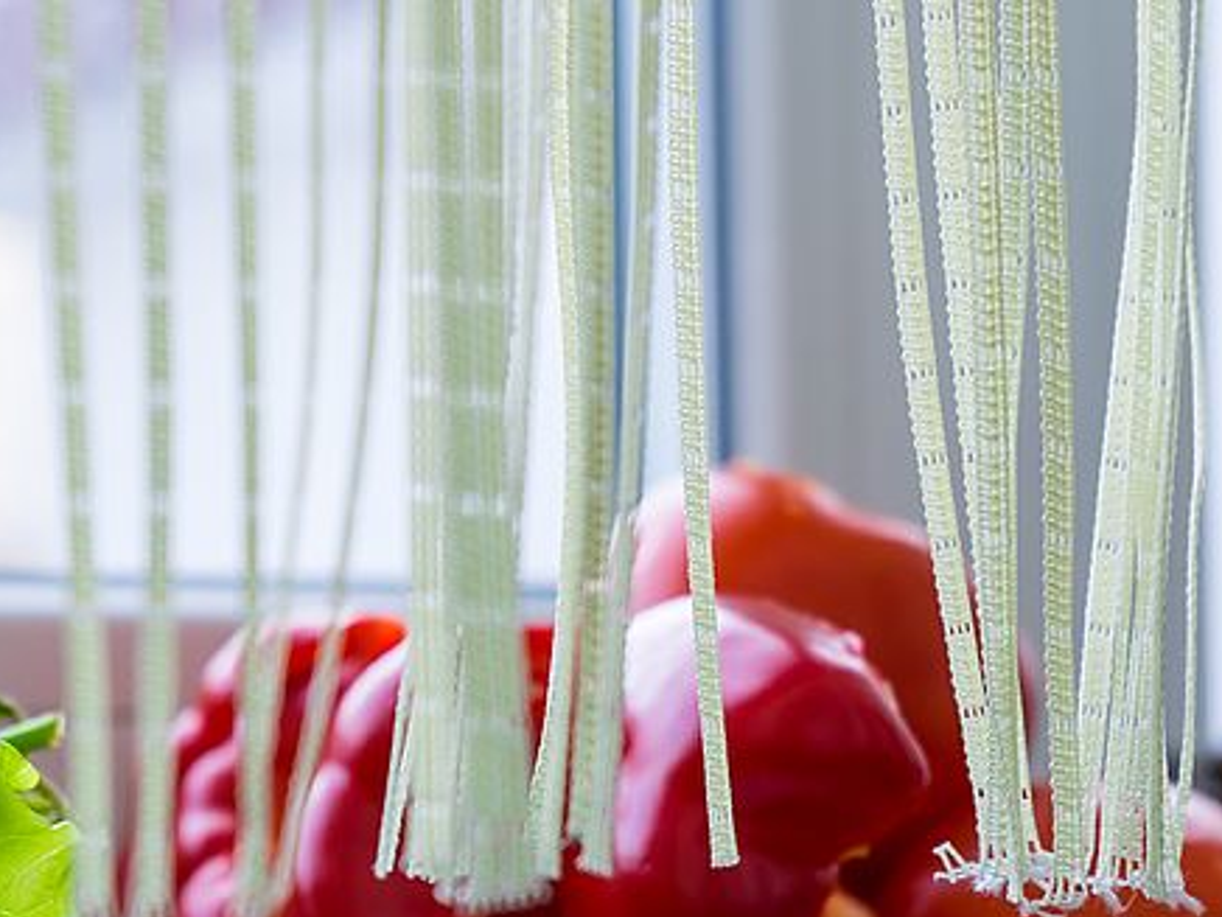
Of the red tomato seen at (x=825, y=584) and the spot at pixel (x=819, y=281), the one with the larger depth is the spot at pixel (x=819, y=281).
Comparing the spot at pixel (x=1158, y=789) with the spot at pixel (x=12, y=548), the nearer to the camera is the spot at pixel (x=1158, y=789).
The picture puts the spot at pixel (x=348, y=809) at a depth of 66.2 cm.
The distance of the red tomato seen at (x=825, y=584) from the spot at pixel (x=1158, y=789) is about 16.0 cm.
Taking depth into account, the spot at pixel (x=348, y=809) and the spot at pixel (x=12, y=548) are 18.1 cm apart.
